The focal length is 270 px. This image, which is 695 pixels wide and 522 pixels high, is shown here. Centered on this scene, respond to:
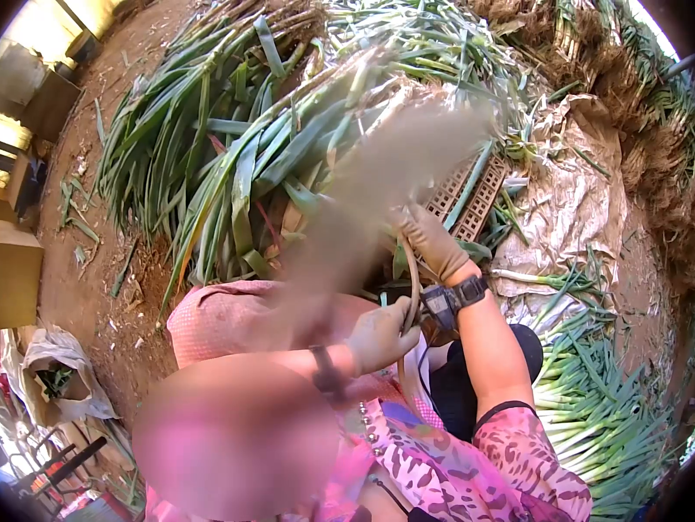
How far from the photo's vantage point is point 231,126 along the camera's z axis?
1.674 feet

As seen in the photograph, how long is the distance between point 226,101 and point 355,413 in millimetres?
702

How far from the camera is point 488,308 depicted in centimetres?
33.6

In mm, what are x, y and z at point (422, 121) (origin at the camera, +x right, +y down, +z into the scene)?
(183, -339, 572)

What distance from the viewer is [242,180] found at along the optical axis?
451mm

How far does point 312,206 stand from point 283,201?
0.059 m

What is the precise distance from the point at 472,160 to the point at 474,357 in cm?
52.0

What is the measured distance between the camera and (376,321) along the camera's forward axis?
0.355 metres

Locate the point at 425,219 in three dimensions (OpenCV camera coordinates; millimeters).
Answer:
(124, -65, 408)

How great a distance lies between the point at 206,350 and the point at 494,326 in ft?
1.286

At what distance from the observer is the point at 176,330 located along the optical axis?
12.07 inches

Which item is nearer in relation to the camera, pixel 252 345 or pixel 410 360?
pixel 252 345

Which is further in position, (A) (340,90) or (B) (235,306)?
(A) (340,90)

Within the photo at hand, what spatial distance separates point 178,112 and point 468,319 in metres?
0.723

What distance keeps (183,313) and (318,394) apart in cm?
21.6

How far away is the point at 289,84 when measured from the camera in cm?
61.6

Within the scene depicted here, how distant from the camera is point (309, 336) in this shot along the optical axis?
1.557 ft

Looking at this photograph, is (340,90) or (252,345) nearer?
(252,345)

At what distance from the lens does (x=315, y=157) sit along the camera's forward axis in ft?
1.655

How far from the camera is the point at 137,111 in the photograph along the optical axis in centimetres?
46.2

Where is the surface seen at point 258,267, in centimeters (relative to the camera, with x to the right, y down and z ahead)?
(-18.8, 1.4, 54.1)
